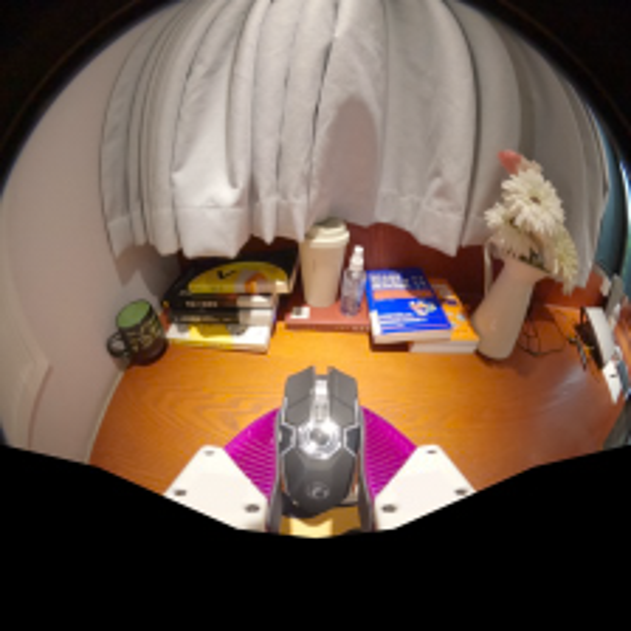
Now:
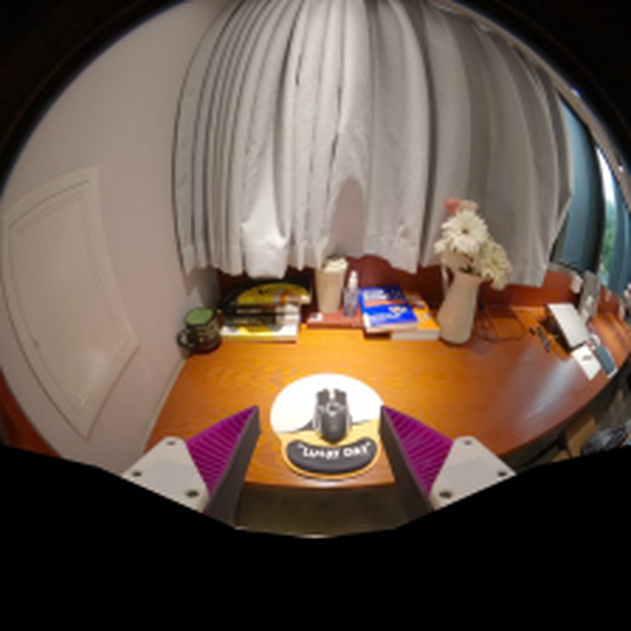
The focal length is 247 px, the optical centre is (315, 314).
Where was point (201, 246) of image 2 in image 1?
[137, 216]
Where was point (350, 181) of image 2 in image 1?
[355, 103]
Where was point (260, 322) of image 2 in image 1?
[217, 321]
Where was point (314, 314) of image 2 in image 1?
[297, 308]
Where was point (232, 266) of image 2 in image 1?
[159, 240]
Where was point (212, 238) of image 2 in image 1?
[145, 201]
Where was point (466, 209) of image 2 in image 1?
[531, 170]
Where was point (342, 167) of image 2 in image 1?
[340, 80]
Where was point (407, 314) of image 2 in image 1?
[435, 314]
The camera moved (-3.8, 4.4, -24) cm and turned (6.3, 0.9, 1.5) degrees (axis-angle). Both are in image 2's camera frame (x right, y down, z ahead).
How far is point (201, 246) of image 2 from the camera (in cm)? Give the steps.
Match in image 1: (137, 216)
Lens distortion: too large to triangulate
Depth by eye ≈ 58.9 cm
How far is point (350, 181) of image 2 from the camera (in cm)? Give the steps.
Match in image 1: (355, 103)
Lens distortion: too large to triangulate
Depth by eye ≈ 51.1 cm
